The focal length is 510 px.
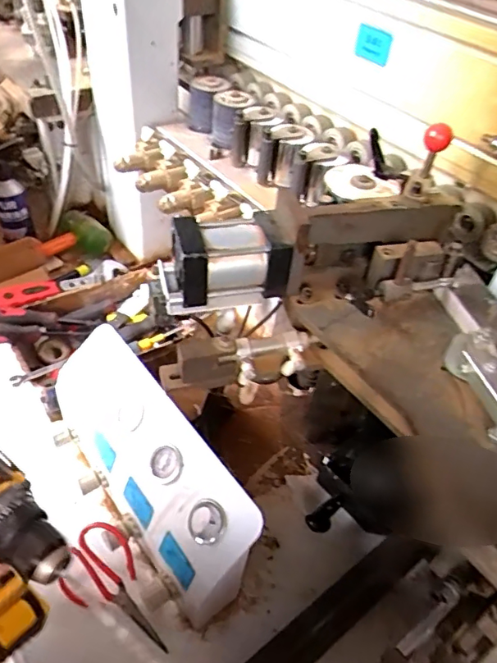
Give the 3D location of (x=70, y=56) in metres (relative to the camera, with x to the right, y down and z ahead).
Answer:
(-0.334, -0.515, 0.961)

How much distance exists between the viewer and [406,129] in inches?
27.36

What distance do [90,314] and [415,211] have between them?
23.44 inches

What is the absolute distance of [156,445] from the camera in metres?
0.65

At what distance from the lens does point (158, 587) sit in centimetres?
61.8

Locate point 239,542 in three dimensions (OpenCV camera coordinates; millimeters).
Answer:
(-10, 229, 557)

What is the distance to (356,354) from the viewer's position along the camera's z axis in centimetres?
54.0

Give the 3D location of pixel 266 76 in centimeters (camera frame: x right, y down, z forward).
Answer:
(3.0, -42.8, 86.2)

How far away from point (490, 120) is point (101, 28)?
24.36 inches

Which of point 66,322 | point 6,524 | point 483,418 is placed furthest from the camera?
point 66,322

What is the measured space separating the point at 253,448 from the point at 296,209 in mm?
417

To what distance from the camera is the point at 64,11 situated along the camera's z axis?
0.93m

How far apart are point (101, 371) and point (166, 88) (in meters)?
0.50

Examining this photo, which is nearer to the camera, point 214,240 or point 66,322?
point 214,240

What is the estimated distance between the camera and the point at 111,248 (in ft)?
3.66

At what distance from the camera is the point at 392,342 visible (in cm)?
56.4

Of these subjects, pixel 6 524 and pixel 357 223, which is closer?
pixel 6 524

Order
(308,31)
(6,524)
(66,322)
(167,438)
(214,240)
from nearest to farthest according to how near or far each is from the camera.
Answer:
(6,524) → (214,240) → (167,438) → (308,31) → (66,322)

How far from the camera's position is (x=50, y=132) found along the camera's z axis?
1.04m

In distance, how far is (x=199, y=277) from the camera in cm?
56.1

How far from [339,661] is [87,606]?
314 mm

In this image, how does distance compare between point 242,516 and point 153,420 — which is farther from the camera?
point 153,420

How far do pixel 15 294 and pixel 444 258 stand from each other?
741mm
